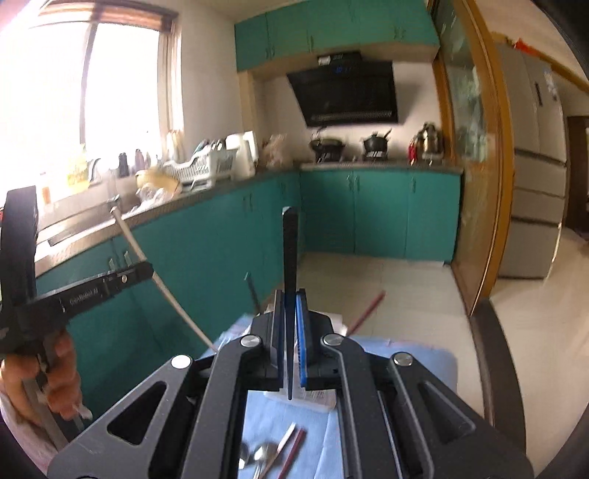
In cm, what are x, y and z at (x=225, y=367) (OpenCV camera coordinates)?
(-2.2, 4.2, 6.3)

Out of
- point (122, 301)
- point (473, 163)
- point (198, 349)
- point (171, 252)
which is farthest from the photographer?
point (473, 163)

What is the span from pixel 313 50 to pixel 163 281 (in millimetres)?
1912

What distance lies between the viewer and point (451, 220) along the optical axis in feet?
4.606

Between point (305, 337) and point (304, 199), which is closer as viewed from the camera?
point (305, 337)

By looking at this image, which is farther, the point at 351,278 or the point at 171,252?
the point at 351,278

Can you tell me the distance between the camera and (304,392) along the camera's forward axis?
30.6 centimetres

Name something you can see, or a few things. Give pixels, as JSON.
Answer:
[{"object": "black chopstick", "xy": [289, 254]}]

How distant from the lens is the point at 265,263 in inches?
53.98

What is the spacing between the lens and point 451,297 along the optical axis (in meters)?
1.195

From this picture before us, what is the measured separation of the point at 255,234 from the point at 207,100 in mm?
1163

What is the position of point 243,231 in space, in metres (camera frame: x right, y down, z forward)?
(-0.248, -0.043, 1.155)

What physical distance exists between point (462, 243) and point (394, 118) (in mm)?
1198

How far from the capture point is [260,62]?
5.075 feet

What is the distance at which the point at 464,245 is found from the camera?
1.263 m

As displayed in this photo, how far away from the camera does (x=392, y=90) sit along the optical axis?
1.434 metres

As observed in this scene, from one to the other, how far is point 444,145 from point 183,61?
2235 mm

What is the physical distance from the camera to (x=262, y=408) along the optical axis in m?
0.325
